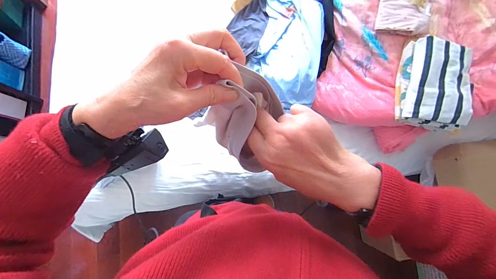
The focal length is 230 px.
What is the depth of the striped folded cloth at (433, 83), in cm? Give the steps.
Edge pixels: (433, 35), (433, 130)
Actual size ≈ 26.4 cm
Size in the image = 130 − 35 = 95 px
Distance = focal length × actual size ÷ size in the image = 230 × 26.4 ÷ 95 = 63.9 cm
